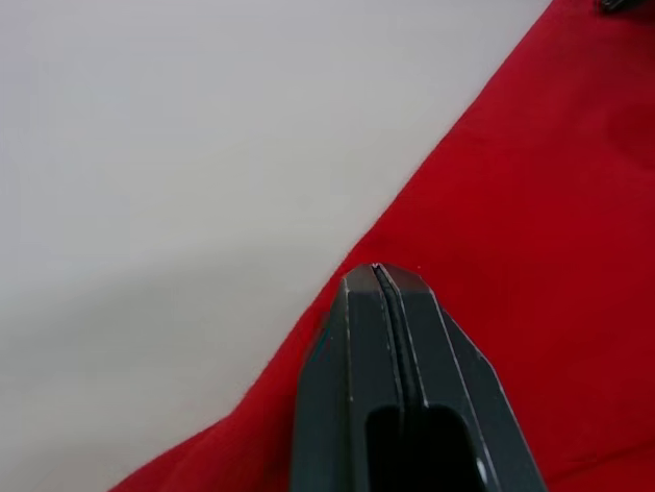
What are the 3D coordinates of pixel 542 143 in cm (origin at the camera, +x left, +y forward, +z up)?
(-7.2, 13.6, 3.5)

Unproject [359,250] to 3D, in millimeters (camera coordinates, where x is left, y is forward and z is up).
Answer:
(-9, 114, -1)

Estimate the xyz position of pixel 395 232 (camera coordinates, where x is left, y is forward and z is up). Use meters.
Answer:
(-0.019, 0.113, 0.004)

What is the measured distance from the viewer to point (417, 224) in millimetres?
114

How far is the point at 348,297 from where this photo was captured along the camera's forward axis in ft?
0.234

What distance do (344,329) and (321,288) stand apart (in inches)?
1.55

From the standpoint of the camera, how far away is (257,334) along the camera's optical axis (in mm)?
99

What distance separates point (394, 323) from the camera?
67 millimetres

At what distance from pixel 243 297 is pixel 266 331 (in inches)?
0.43

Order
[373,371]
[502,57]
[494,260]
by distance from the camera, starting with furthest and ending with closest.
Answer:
[502,57], [494,260], [373,371]

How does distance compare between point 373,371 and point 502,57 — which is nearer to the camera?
point 373,371

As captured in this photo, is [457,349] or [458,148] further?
[458,148]

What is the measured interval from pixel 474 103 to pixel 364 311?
0.368 ft

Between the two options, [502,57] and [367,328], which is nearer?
[367,328]

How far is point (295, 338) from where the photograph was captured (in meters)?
0.098

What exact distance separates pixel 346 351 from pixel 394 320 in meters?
0.010

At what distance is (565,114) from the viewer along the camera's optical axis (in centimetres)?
14.4

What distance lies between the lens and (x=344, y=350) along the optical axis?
64mm

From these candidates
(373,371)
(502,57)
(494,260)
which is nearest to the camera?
(373,371)

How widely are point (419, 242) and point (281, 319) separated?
1.65 inches

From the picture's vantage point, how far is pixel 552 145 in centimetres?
13.6

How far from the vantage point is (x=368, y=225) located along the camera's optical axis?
11.7cm

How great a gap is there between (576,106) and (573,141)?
18 mm
